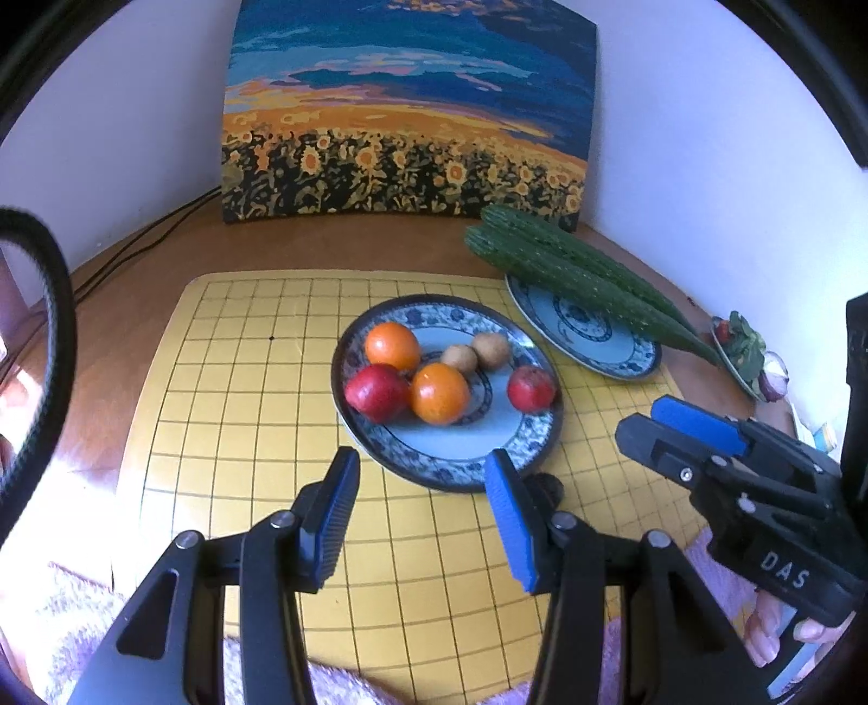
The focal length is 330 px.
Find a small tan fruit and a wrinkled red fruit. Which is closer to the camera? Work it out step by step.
Small tan fruit: pixel (456, 356), depth ≈ 19.9 cm
Wrinkled red fruit: pixel (378, 392), depth ≈ 16.4 cm
Comparison: 16.4 < 19.9
Closer to the camera: wrinkled red fruit
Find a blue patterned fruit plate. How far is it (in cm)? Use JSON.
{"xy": [435, 456], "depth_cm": 17.7}
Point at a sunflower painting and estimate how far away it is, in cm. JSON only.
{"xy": [408, 106], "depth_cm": 28.8}
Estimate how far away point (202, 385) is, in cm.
17.8
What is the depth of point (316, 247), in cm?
29.3
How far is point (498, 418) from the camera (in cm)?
20.1
